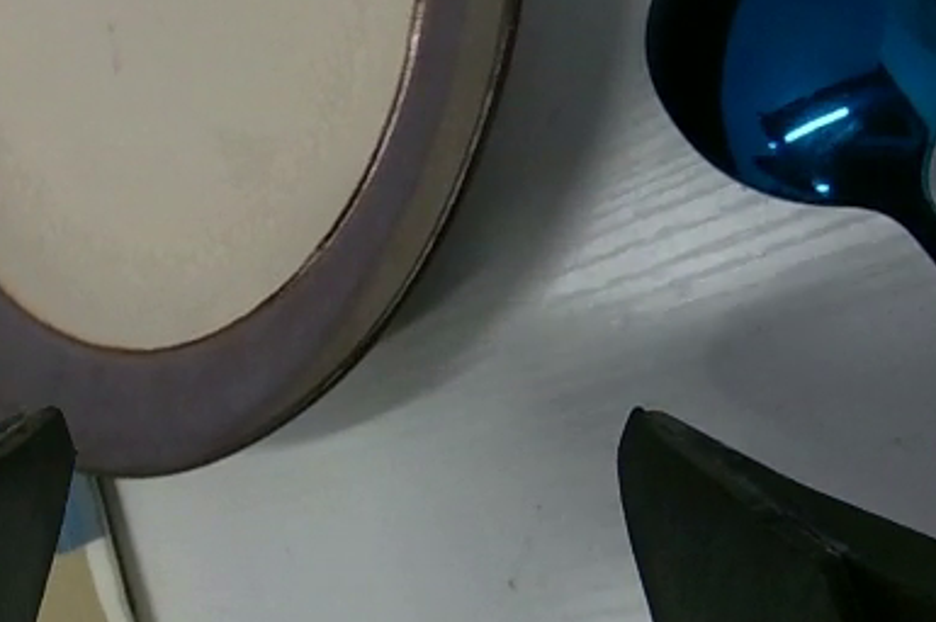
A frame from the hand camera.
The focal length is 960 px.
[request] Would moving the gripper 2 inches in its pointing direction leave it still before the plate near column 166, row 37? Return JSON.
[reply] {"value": true}
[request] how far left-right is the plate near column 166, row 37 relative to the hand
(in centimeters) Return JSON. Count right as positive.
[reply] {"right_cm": -4.3}
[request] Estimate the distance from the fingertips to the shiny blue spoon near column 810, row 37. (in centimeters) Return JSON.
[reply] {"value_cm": 9.2}
